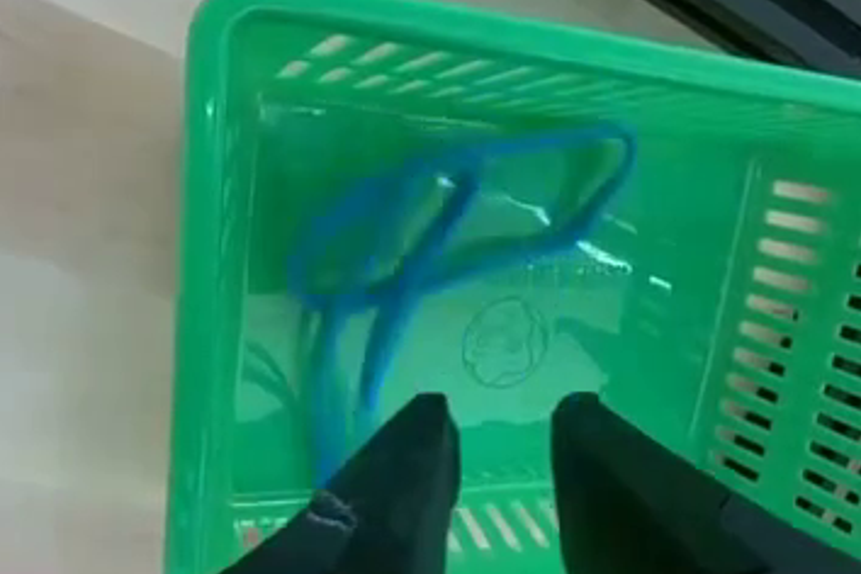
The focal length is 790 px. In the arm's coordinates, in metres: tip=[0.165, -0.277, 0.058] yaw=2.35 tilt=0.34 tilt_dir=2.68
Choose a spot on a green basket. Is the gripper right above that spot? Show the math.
Green basket: pixel (764, 305)
Spot straight below the gripper: (389, 313)
Gap right in the picture: about 0.094 m
Gap up in the picture: about -0.004 m
Picture right, in the arm's axes = (cos(yaw), sin(yaw)) = (cos(2.35), sin(2.35)) = (-0.703, 0.711)
Picture up, in the arm's axes = (-sin(yaw), cos(yaw)) = (-0.711, -0.703)
Move = gap right * picture right + gap up * picture up = 0.094 * (-0.703, 0.711) + (-0.004) * (-0.711, -0.703) = (-0.063, 0.070) m
Goal = tip + move = (0.165, -0.277) + (-0.063, 0.070) = (0.102, -0.207) m
Length of the move = sqrt((-0.063)^2 + 0.070^2) = 0.094 m
Lined up (within 0.02 m)? 0.094 >= 0.02, so no
